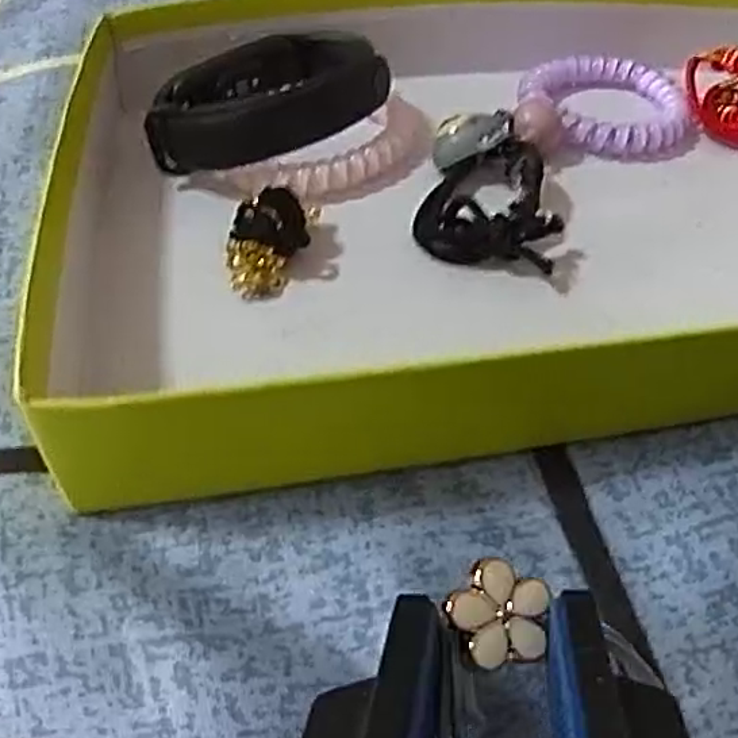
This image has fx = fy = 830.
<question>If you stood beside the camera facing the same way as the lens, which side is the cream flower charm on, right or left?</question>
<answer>Right.</answer>
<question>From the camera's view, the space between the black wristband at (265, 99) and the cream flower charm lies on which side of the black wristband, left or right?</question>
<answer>Right.</answer>
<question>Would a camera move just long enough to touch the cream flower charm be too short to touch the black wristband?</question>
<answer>Yes.</answer>
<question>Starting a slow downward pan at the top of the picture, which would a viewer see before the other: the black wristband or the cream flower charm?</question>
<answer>The black wristband.</answer>
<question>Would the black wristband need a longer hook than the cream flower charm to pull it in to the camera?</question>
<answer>Yes.</answer>
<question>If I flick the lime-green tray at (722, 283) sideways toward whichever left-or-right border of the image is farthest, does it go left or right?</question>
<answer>Left.</answer>
